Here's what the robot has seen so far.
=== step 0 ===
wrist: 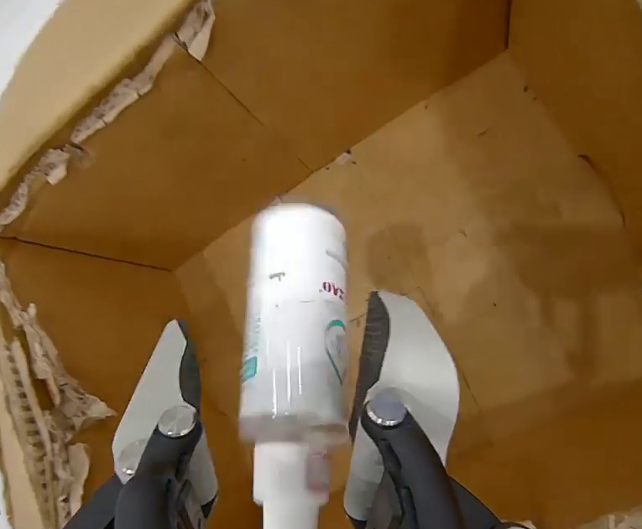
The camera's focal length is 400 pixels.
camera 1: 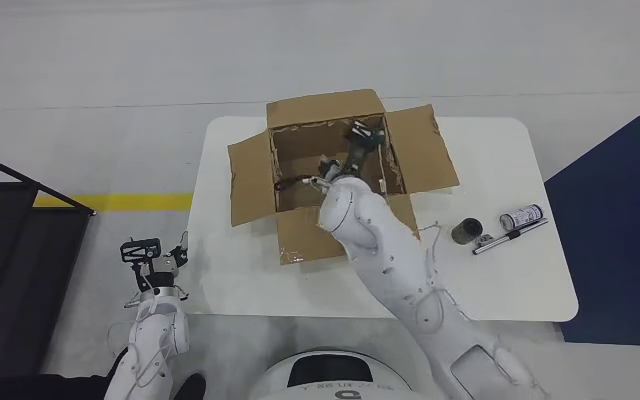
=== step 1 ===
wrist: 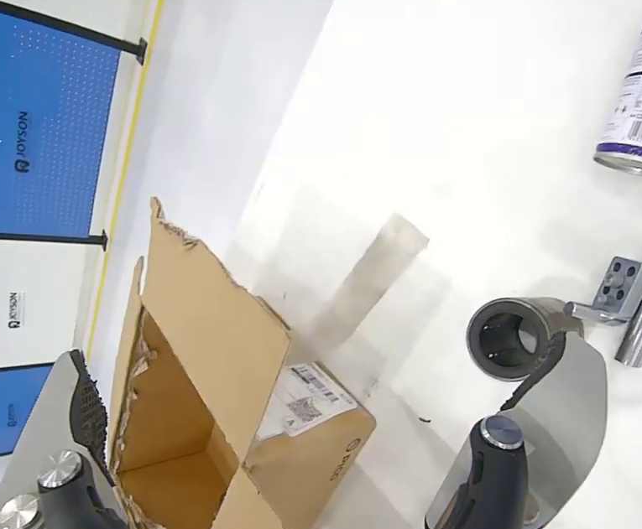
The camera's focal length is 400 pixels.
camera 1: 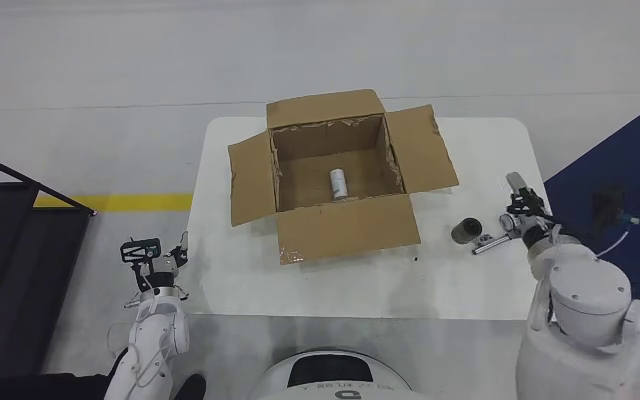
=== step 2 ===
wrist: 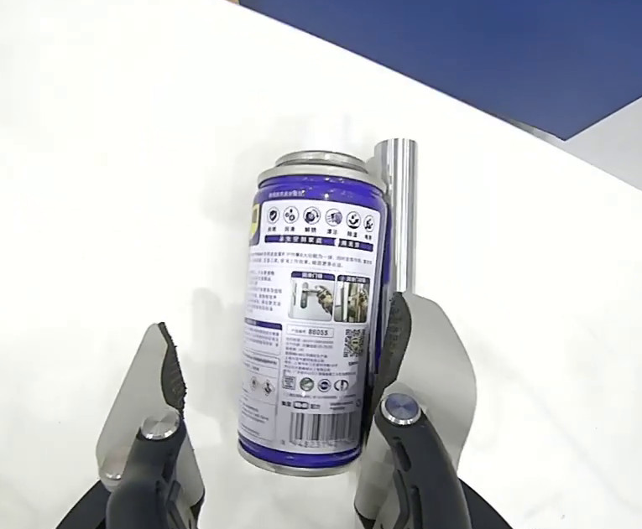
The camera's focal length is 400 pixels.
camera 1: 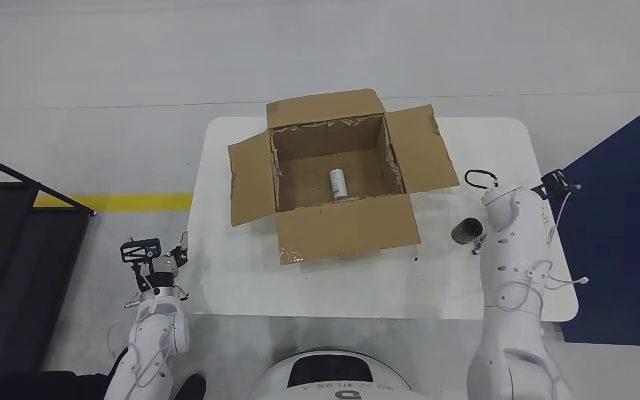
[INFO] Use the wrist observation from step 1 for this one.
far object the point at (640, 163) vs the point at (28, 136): The point at (28, 136)
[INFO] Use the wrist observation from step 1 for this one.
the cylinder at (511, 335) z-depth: 0.259 meters
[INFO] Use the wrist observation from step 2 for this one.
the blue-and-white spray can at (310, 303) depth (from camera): 0.129 meters
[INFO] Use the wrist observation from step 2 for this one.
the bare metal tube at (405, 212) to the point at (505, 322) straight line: 0.062 meters
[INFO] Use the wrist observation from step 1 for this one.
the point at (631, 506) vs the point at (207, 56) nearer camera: The point at (631, 506)
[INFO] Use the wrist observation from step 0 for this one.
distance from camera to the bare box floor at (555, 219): 0.243 meters
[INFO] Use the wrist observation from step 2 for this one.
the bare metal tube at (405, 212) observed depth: 0.150 meters
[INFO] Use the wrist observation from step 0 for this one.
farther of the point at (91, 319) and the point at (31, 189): The point at (91, 319)
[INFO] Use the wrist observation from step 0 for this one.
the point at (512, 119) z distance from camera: 0.261 meters
